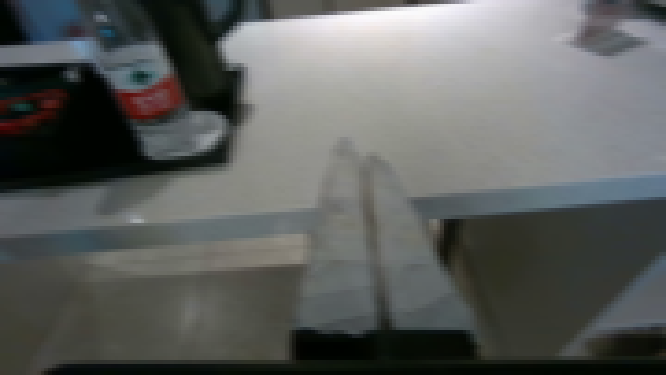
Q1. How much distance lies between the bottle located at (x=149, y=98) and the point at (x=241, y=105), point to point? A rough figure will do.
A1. 157 mm

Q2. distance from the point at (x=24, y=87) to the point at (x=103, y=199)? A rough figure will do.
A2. 169 mm

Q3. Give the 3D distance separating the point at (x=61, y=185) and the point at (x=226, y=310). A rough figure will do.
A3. 945 mm

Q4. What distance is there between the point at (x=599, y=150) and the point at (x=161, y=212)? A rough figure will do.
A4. 474 mm

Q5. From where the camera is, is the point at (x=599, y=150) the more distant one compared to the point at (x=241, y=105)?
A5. nope

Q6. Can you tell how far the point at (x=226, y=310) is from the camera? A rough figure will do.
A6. 1209 mm

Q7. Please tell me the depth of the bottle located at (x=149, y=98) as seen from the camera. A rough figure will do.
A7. 339 mm

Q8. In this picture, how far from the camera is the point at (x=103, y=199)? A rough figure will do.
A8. 360 mm

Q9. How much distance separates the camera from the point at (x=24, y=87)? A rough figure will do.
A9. 382 mm

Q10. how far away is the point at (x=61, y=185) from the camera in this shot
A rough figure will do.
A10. 380 mm

